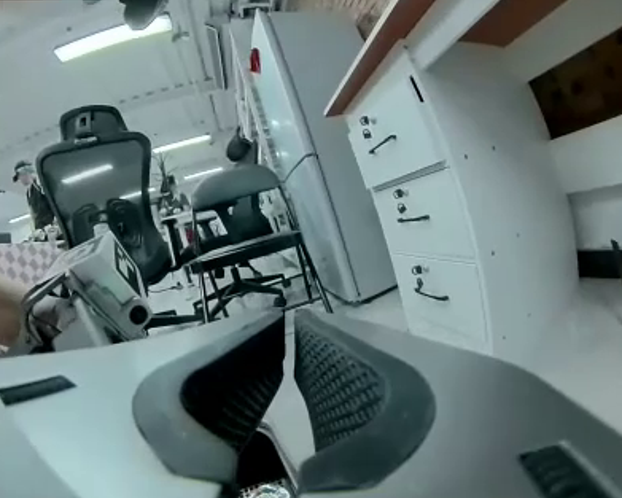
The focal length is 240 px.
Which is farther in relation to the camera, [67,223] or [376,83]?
[67,223]

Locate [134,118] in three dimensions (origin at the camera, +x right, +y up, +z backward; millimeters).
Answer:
(-2862, 1981, -2888)

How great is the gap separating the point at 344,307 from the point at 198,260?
661mm

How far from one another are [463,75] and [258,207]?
1.119 meters

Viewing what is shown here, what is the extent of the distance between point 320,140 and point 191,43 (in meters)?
2.761

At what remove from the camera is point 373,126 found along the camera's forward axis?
20.40 inches

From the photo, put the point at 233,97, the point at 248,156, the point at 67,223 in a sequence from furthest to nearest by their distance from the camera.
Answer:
the point at 233,97 → the point at 248,156 → the point at 67,223

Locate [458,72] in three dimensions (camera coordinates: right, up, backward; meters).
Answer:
(0.322, 0.346, -0.375)

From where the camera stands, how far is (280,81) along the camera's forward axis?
35.06 inches

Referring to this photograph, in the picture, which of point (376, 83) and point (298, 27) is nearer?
point (376, 83)

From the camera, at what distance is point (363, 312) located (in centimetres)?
99.7

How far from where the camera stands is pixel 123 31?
118.1 centimetres

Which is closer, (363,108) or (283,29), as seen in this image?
(363,108)

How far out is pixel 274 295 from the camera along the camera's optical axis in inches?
55.93

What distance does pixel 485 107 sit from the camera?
0.397 m

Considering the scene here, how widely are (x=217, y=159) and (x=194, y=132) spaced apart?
636 millimetres

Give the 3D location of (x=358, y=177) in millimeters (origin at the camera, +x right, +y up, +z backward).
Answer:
(208, 300, -990)

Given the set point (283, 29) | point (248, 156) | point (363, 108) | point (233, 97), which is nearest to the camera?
point (363, 108)

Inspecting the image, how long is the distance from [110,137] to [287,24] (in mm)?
993

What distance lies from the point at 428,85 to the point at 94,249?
0.546m

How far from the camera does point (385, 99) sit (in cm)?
44.0

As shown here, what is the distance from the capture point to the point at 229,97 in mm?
3231

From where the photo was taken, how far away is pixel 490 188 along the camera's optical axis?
402mm
